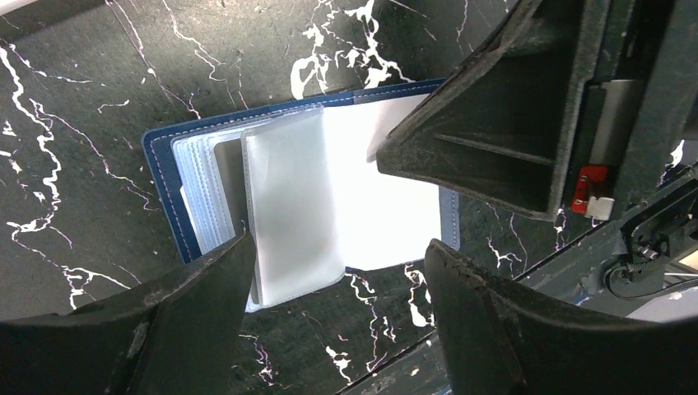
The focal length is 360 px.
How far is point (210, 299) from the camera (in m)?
0.10
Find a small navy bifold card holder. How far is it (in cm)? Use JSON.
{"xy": [265, 170], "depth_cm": 15.7}
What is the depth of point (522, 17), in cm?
10.0
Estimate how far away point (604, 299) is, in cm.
33.3
